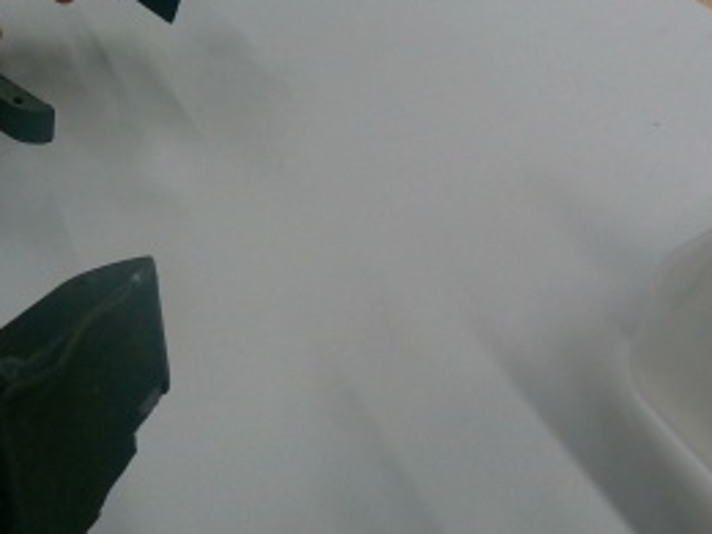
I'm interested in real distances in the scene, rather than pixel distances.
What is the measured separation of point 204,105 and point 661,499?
27.9 cm

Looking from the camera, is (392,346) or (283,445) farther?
(392,346)

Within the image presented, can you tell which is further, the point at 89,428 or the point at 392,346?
the point at 392,346

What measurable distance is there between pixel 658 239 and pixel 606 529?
135 mm

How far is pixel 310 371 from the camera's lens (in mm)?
228

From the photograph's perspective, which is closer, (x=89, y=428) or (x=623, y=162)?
(x=89, y=428)

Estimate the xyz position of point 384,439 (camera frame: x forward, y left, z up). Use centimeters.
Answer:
(21.1, -1.1, -6.0)

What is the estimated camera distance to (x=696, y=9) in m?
0.384

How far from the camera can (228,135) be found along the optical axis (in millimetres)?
309

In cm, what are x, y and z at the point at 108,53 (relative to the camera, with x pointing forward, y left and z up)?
(35.1, 14.3, 12.4)

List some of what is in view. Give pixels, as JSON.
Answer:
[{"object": "container", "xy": [705, 351]}]

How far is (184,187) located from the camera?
0.940 ft

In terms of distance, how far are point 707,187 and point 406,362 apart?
0.182m

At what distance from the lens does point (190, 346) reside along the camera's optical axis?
0.773 ft

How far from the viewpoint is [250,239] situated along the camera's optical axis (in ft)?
0.875

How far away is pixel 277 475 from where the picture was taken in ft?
0.673

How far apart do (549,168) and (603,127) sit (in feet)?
0.162

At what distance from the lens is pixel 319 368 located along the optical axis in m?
0.228
